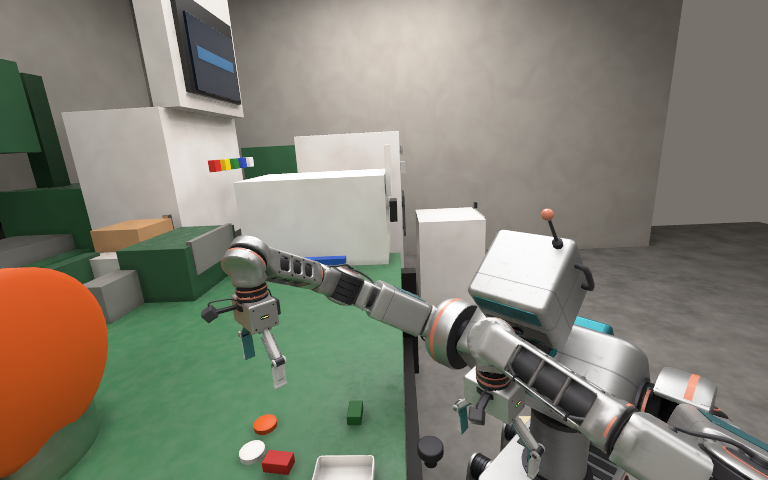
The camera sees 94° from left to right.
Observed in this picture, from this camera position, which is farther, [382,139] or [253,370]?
[382,139]

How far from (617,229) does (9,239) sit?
6361mm

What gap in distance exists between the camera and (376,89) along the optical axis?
4596 mm

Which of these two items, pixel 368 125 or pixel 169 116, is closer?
pixel 169 116

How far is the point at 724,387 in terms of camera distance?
219.9cm

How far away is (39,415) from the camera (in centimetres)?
81.6

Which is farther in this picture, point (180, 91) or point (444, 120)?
point (444, 120)

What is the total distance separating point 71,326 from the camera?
90.3 cm

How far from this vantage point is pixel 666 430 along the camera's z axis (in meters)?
0.428

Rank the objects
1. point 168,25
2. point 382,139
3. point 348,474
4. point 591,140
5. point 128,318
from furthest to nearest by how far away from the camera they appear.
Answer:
point 591,140, point 382,139, point 168,25, point 128,318, point 348,474

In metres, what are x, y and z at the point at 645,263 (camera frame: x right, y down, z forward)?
(3.158, 0.284, 4.344)

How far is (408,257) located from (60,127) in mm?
4037

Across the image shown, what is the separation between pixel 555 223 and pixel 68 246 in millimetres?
5229

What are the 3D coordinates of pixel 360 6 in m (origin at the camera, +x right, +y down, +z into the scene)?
(-0.285, -2.832, 4.363)

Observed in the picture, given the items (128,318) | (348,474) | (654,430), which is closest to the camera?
(654,430)

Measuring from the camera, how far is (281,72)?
458.5cm

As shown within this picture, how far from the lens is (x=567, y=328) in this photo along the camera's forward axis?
2.385 feet

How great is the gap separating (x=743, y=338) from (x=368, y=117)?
421.9cm

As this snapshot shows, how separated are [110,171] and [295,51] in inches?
115.50

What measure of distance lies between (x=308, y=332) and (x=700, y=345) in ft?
9.545

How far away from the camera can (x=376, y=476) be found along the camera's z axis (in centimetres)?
80.5

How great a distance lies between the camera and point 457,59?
4.473 m

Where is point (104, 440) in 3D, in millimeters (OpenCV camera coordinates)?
(-739, 530, 951)
